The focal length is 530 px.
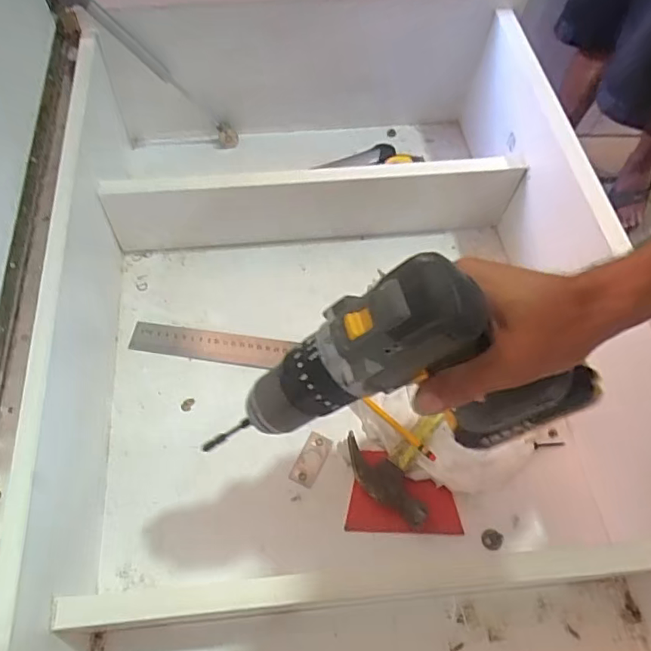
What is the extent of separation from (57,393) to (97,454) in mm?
75

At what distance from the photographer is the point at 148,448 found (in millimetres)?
538

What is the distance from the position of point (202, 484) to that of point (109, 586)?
122mm

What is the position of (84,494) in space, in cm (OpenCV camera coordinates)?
(-23.4, 16.4, 49.6)

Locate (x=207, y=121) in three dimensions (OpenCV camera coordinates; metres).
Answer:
(-0.166, -0.282, 0.743)

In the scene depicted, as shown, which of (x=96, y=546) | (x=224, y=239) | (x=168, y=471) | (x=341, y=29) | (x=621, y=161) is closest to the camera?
(x=96, y=546)

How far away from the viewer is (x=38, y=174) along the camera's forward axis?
1.643 ft

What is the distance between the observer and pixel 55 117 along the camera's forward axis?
1.820ft

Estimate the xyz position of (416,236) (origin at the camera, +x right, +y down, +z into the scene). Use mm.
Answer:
(117, -116, 707)

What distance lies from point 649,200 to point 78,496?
158.2 centimetres

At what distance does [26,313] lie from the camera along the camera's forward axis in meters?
0.433

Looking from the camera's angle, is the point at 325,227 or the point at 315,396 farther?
the point at 325,227

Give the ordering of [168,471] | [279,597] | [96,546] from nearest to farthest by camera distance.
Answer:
[279,597]
[96,546]
[168,471]

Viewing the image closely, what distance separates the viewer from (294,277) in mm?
667

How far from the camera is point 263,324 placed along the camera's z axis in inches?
24.35

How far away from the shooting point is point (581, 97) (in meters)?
1.447

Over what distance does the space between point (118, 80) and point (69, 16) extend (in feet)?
0.289

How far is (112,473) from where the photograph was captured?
0.517 meters

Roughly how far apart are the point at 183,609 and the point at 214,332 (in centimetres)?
30.7

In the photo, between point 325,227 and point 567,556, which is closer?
point 567,556

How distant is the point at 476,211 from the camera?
689mm

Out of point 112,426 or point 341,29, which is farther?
point 341,29

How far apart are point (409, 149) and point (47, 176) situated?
1.684 ft
